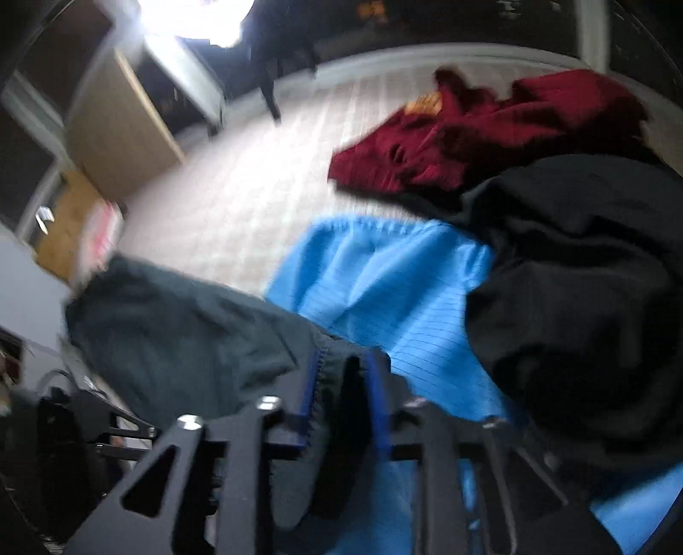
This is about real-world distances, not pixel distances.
> Distance between point (309, 272) and point (315, 359) please
12.1 cm
> is point (262, 218) nearer to camera compared to point (215, 191)
True or false?
true
> Estimate the distance from the camera to point (309, 272).
21.8 cm
> Is point (201, 241) more distant from the camera than 20 cm? True or false?
true
> What's the camera depth reading for point (346, 169)?
26.4 cm
> dist point (262, 218) to point (231, 152)?
26.1 cm
> Find out if point (231, 152) is farther than 20 cm from the camera
True or false?
true
> Tell me the distance from the viewpoint to point (315, 359).
10.5 cm
